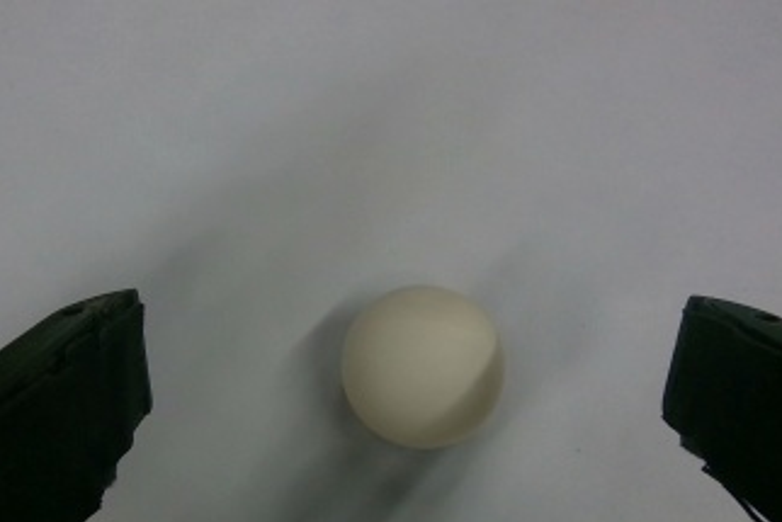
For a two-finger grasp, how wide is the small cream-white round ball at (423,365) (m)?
0.038 m

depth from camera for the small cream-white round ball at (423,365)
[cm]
11.6 cm

